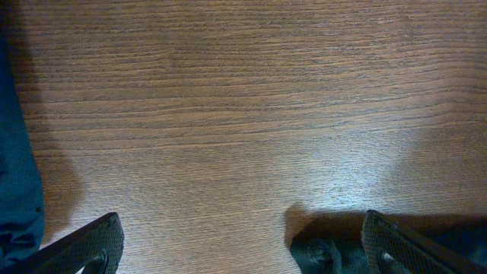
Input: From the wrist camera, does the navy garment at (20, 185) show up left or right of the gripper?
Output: left
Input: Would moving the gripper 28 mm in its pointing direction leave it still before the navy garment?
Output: Yes
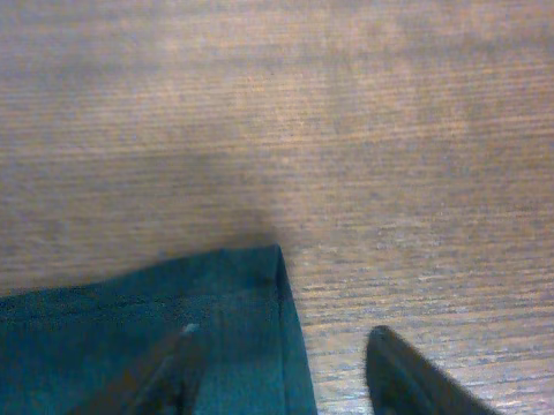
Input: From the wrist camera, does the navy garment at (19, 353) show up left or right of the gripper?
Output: left
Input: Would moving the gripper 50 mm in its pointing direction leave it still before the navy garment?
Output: No
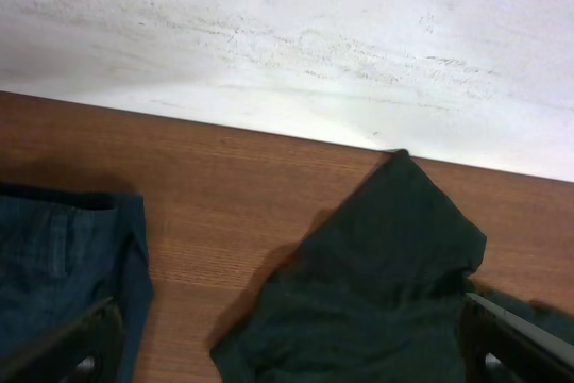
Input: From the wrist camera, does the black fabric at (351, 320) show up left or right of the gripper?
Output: right
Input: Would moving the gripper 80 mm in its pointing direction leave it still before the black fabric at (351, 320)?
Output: Yes
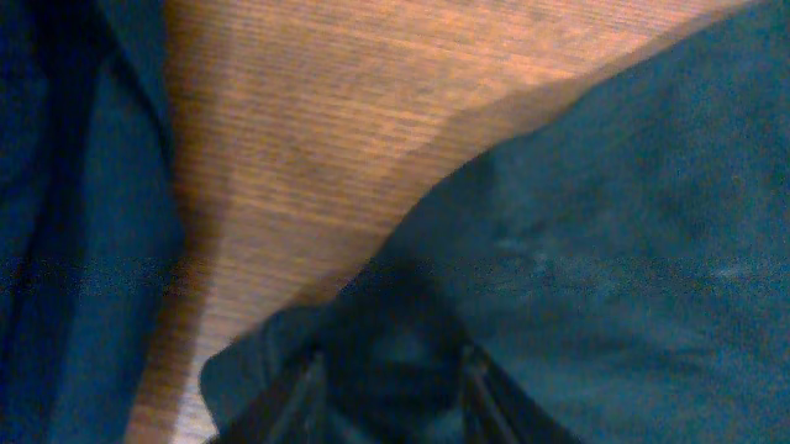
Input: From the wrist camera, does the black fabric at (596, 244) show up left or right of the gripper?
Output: right
